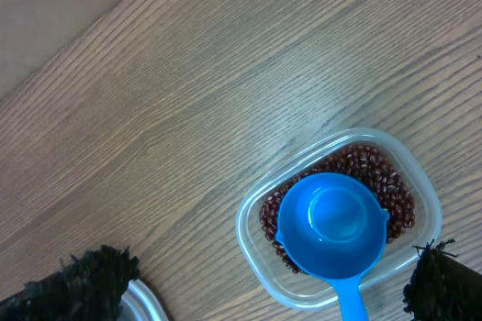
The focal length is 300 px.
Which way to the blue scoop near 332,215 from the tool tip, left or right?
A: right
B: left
A

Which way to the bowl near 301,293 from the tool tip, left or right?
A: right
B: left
A

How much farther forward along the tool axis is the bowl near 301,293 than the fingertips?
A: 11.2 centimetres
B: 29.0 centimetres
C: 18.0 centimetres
A

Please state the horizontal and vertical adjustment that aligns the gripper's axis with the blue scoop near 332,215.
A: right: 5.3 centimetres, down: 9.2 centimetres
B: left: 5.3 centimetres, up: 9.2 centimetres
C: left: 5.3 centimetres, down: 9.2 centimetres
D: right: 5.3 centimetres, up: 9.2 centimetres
A

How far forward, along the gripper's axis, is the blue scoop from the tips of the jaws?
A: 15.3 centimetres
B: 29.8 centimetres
A

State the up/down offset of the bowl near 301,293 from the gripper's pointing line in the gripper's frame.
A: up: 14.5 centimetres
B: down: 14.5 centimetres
B

